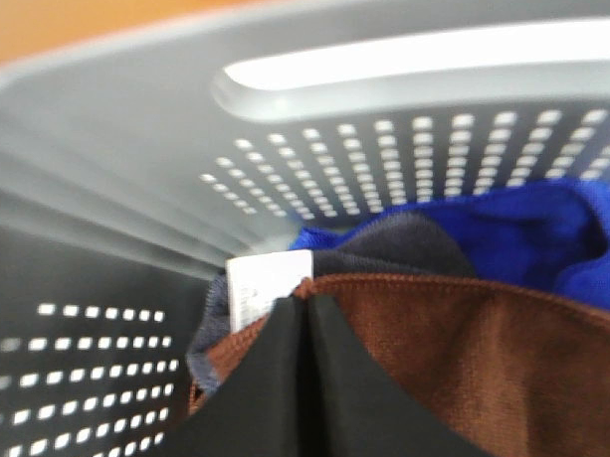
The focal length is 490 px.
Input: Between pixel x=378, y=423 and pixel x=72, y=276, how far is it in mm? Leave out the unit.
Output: 125
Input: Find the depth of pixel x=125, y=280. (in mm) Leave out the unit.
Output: 185
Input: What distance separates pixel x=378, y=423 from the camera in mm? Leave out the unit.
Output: 70
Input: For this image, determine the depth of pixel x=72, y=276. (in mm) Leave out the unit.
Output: 160
